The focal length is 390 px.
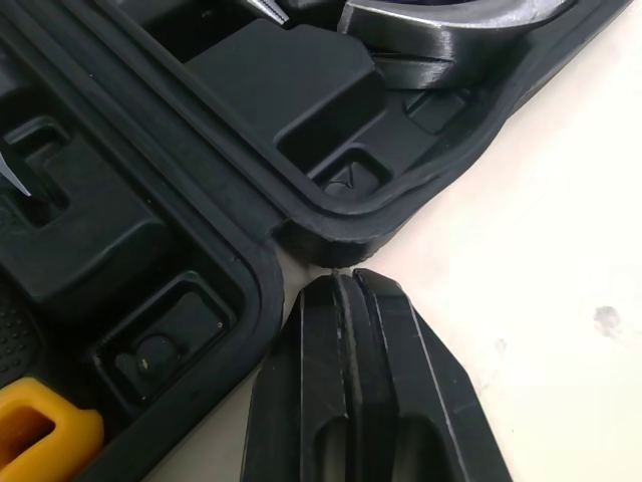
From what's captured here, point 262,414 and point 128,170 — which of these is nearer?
point 262,414

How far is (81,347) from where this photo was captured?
0.290 feet

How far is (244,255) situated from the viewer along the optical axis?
0.08m

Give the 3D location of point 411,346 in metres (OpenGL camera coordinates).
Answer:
(0.015, -0.018, -0.066)

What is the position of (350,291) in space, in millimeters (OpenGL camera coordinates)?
(7, -11, -82)

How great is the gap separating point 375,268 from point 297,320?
0.04 meters

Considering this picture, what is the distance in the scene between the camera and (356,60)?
0.10 metres

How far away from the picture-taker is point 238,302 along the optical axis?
81 mm

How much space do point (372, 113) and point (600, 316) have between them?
0.262 feet

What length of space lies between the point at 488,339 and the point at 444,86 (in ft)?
0.23

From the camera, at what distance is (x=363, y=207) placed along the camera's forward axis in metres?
0.08

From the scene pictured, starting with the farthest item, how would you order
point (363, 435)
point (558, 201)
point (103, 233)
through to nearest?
point (558, 201)
point (103, 233)
point (363, 435)

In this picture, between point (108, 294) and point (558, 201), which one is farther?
point (558, 201)

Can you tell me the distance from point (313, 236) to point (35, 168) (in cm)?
6.8

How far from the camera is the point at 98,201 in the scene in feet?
0.28

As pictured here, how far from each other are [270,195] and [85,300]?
45 millimetres

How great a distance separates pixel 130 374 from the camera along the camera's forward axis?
87mm

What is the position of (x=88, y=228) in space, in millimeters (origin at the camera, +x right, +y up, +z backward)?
(-49, 3, -85)

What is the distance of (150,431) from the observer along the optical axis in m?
0.07

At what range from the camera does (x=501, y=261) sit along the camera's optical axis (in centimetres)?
10.7

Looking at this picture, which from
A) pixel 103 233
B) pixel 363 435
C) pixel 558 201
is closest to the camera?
pixel 363 435

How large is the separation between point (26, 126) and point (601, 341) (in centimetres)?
15.5
